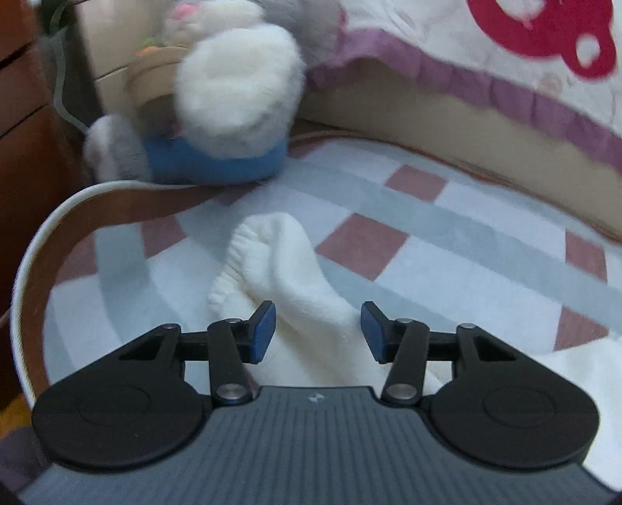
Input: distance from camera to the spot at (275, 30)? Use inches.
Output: Approx. 7.4 in
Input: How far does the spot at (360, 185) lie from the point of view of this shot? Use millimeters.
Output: Approx. 329 mm
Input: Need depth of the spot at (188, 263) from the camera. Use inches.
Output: Approx. 10.3 in
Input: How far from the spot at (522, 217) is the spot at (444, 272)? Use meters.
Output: Approx. 0.148 m
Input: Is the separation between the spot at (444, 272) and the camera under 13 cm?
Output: No
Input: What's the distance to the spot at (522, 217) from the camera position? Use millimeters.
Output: Approx. 276 mm
